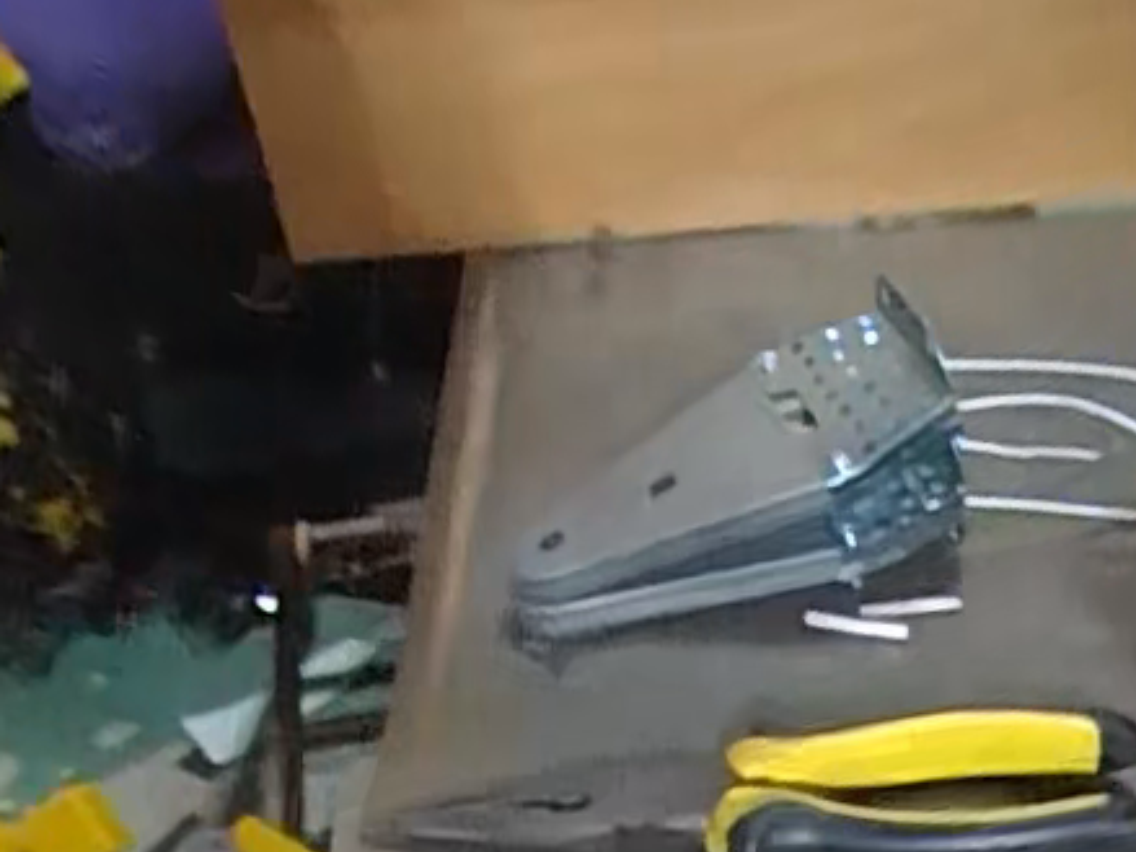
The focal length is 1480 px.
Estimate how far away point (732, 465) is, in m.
0.409
